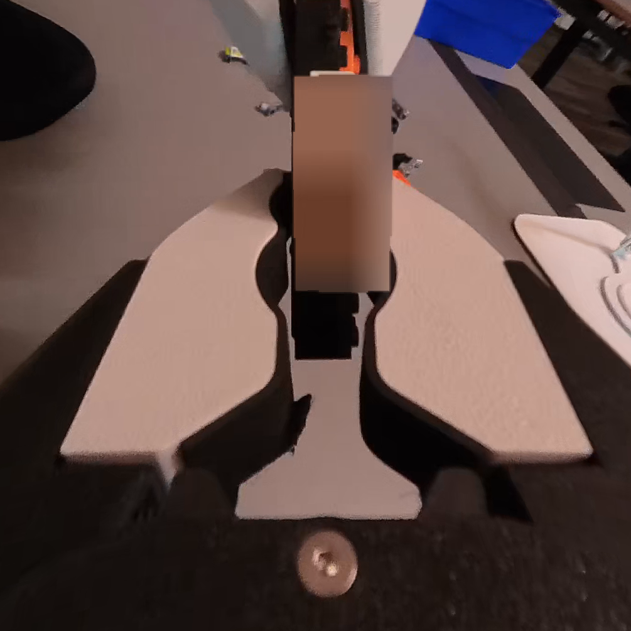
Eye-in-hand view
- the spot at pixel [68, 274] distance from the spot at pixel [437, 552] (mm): 226
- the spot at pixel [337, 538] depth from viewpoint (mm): 58
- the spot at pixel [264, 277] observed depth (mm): 96
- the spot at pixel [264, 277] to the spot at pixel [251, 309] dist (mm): 12
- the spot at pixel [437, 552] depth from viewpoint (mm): 56
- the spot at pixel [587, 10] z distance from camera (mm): 1809
